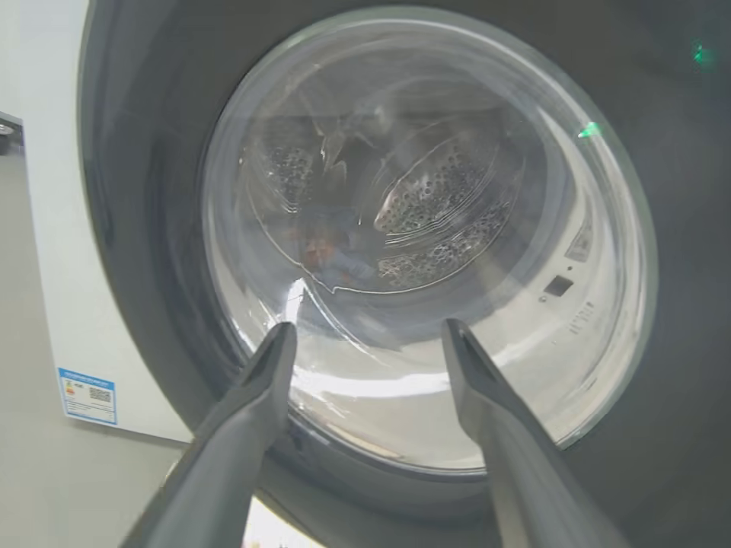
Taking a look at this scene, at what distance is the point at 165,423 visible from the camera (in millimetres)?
453

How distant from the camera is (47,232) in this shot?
0.293 meters

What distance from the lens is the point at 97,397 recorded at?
410 millimetres

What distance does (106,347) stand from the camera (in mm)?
370

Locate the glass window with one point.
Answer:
[422,229]

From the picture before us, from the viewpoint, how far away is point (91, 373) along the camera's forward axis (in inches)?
15.31

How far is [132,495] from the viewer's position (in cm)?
41.9

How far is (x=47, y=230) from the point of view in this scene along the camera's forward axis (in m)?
0.292
